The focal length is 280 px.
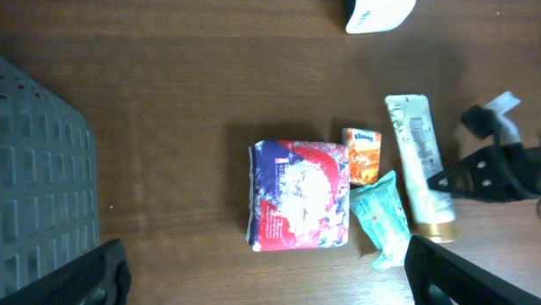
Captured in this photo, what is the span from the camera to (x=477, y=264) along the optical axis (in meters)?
0.434

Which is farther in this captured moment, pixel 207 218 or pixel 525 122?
pixel 525 122

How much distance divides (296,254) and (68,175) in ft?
0.959

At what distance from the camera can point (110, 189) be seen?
1.205 feet

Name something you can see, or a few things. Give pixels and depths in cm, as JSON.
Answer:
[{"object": "grey basket", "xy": [33, 170], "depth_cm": 22.8}]

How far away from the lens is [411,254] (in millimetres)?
91

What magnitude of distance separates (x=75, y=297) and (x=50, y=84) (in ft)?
1.309

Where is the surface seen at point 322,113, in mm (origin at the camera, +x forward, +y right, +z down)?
(416, 76, -57)

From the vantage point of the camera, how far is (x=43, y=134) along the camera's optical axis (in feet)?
0.827

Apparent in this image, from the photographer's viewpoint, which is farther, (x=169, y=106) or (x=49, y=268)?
(x=169, y=106)

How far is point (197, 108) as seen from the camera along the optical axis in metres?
0.392

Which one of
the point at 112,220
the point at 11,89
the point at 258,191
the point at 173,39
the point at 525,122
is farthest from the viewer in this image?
the point at 525,122

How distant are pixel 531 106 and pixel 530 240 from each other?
220 millimetres

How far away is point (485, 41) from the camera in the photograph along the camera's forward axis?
18.36 inches

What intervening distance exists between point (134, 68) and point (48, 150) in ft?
0.563

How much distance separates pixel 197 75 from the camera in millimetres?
395

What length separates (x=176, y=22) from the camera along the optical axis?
15.64 inches

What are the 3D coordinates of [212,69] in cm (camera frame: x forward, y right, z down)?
(39.9, -8.2, -11.8)
